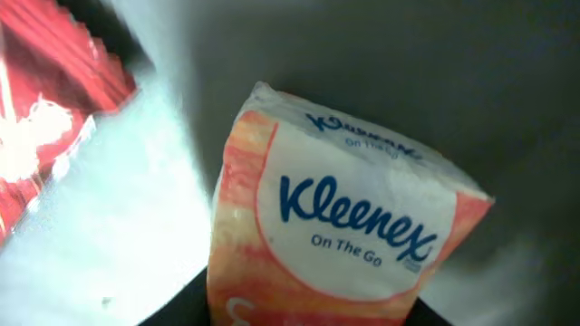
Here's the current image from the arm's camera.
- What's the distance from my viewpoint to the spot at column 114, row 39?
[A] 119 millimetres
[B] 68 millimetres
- B
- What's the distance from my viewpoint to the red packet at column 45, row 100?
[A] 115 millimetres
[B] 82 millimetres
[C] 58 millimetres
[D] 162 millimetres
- C
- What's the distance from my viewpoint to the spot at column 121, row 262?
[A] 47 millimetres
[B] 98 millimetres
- B
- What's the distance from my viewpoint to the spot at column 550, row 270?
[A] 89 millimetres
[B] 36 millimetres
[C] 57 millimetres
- A
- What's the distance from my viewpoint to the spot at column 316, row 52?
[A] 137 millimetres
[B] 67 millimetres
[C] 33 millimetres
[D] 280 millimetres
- B
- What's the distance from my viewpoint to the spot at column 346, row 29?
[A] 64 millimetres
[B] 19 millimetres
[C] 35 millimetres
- A
